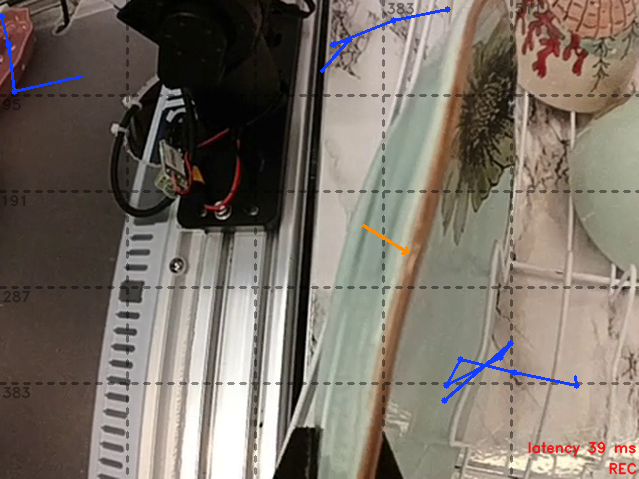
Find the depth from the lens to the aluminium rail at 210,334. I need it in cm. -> Around 27.1 centimetres
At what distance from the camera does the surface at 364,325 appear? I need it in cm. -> Around 7.0 centimetres
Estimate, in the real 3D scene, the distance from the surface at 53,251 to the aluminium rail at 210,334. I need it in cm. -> Around 15.6 centimetres
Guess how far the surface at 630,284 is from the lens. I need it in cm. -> Around 21.1 centimetres
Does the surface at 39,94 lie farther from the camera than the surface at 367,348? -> Yes
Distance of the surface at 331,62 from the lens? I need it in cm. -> Around 33.0 centimetres
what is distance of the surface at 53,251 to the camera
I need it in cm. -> Around 32.1 centimetres
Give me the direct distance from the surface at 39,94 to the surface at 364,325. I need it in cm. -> Around 46.2 centimetres
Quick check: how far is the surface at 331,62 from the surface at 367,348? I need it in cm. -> Around 30.2 centimetres
